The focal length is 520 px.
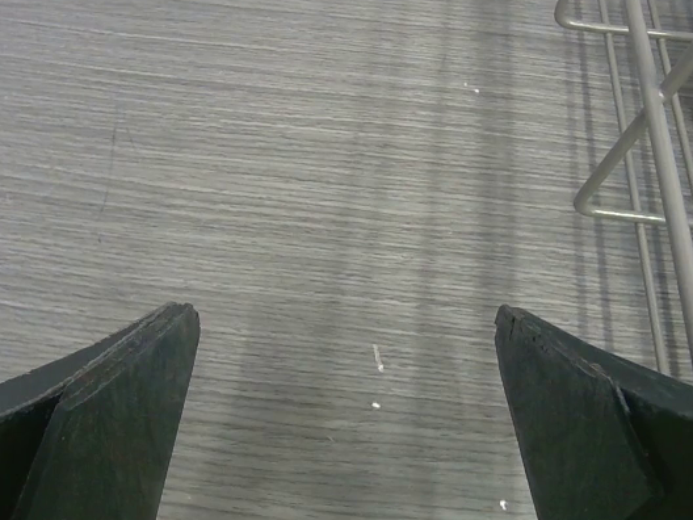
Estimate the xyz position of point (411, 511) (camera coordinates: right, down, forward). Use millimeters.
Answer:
(22, 86, 175)

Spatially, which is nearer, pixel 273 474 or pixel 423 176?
pixel 273 474

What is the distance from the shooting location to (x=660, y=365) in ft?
0.648

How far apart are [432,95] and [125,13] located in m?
0.164

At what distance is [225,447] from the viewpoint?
18.2 cm

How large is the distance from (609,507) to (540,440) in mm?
31

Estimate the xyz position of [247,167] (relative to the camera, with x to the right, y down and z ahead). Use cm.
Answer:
(-4.4, -4.1, 23.1)

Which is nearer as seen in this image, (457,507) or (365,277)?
(457,507)

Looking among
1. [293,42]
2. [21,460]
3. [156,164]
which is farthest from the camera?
[293,42]

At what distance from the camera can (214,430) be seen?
0.185m

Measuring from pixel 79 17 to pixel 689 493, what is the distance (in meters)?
0.311

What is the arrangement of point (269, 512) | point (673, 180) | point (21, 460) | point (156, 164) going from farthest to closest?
1. point (156, 164)
2. point (269, 512)
3. point (673, 180)
4. point (21, 460)

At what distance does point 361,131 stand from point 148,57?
0.113 m

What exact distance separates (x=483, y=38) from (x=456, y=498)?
8.74 inches

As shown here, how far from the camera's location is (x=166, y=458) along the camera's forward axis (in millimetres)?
126

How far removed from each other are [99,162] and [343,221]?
11.2 centimetres

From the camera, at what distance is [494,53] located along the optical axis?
26.5 centimetres

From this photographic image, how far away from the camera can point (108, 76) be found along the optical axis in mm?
249

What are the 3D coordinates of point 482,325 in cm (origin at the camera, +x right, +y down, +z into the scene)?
(5.4, 2.6, 20.4)

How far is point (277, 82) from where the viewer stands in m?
0.251

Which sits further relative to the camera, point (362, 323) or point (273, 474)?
point (362, 323)

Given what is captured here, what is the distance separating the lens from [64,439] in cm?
8.2

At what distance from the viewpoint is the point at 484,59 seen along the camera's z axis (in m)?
0.262
